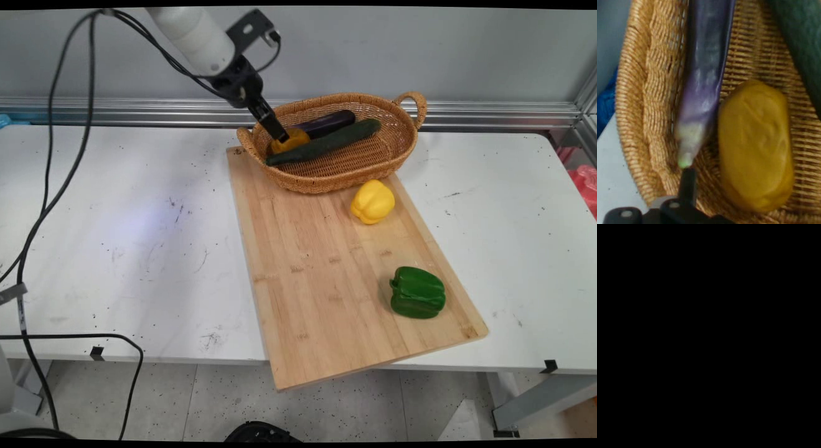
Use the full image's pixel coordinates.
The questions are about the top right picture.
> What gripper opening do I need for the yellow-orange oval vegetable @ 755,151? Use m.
It's about 0.050 meters across.
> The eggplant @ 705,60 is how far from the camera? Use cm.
Its depth is about 27.8 centimeters.
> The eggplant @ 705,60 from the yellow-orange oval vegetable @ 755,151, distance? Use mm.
My estimate is 82 millimeters.
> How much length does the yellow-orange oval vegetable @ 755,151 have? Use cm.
Around 9.5 centimeters, longest side.
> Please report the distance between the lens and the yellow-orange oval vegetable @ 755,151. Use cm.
The yellow-orange oval vegetable @ 755,151 sits about 24.4 centimeters away.
